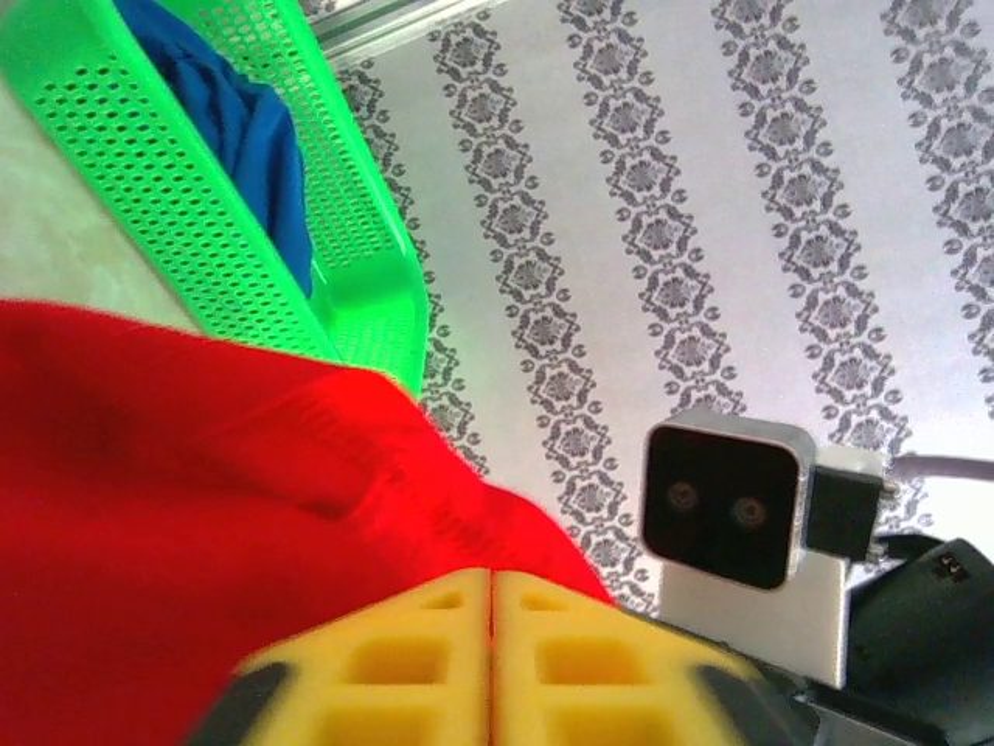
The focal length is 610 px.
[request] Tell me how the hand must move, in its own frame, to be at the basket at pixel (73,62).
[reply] Left 20.7 centimetres / up 8.1 centimetres / forward 26.6 centimetres.
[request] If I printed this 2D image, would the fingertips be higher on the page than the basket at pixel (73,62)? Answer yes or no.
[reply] No.
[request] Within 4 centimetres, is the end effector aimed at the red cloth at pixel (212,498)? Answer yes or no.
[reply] No.
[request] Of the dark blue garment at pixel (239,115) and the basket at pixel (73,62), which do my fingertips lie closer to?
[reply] The basket.
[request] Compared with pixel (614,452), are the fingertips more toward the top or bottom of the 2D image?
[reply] Bottom.
